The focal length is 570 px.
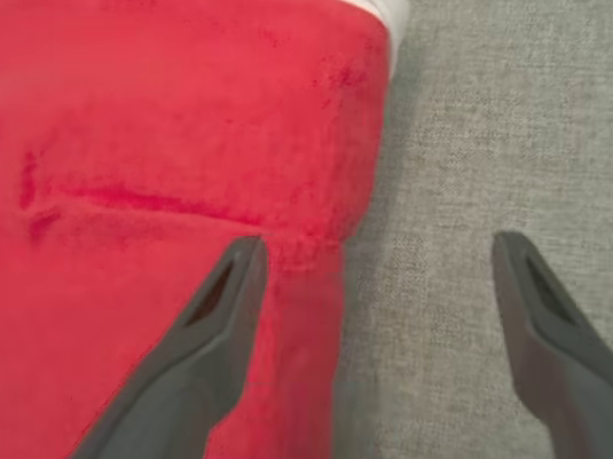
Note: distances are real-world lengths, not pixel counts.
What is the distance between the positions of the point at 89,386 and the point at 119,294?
20mm

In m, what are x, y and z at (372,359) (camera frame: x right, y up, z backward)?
(0.017, -0.032, -0.140)

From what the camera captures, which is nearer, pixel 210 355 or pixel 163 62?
pixel 210 355

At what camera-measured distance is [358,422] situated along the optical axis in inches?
5.37

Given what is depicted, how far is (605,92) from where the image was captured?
143 millimetres

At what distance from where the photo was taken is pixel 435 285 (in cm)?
14.0

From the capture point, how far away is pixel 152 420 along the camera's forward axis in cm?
7.2

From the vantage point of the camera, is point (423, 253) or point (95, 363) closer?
point (95, 363)

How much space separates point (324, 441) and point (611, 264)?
3.08 inches

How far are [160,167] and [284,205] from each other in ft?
0.095

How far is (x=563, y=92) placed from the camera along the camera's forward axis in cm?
14.7

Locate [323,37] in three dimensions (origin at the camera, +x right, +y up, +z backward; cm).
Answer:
(0.4, 4.4, -12.8)

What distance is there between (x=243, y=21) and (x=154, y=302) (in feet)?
0.222

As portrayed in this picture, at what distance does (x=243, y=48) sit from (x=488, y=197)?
2.82 inches

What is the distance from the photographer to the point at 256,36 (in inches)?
5.17

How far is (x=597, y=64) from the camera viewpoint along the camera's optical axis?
14.7cm

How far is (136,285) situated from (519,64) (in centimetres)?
11.7

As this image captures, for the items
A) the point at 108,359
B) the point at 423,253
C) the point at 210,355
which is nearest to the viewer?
the point at 210,355

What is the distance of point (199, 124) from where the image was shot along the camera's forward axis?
0.127 meters

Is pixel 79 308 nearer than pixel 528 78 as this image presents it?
Yes

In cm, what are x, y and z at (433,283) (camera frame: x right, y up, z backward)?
(3.2, -1.4, -14.1)

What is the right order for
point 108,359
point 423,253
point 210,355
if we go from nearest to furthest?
point 210,355, point 108,359, point 423,253

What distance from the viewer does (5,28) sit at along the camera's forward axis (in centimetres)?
15.5
